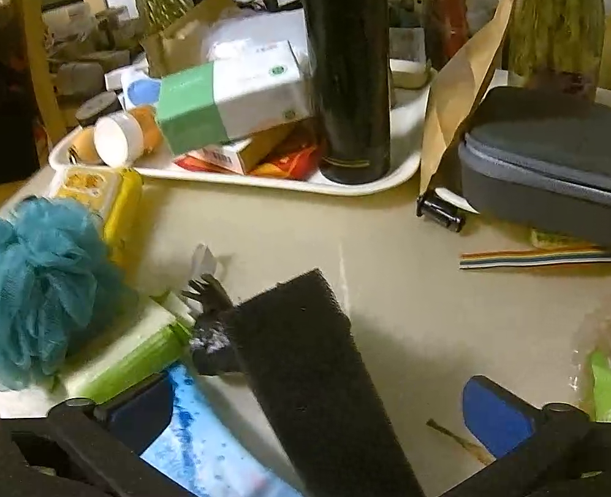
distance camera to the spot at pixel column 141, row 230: 386 millimetres
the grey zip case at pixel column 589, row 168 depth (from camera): 250 millimetres
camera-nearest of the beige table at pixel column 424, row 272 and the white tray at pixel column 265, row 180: the beige table
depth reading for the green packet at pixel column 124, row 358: 254 millimetres
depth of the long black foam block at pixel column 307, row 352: 174 millimetres
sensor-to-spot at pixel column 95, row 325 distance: 267 millimetres
